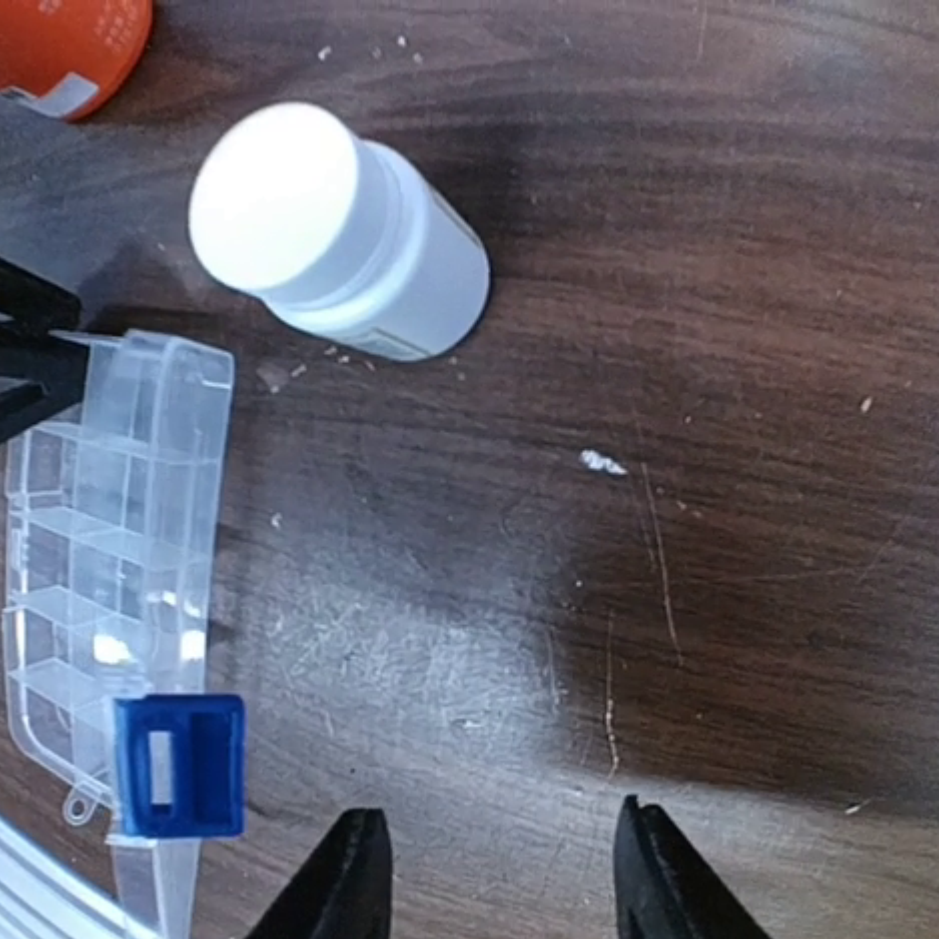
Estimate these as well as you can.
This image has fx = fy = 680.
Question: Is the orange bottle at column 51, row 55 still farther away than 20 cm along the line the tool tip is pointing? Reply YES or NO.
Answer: NO

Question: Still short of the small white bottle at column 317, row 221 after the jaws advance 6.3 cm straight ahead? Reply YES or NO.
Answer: NO

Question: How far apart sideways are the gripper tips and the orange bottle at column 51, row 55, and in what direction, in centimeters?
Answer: 12.7 cm left

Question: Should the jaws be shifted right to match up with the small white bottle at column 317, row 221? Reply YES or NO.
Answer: NO

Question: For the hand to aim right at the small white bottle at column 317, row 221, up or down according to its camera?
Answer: Up

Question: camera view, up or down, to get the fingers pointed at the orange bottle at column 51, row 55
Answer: Up

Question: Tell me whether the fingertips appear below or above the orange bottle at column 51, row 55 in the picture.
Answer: Below

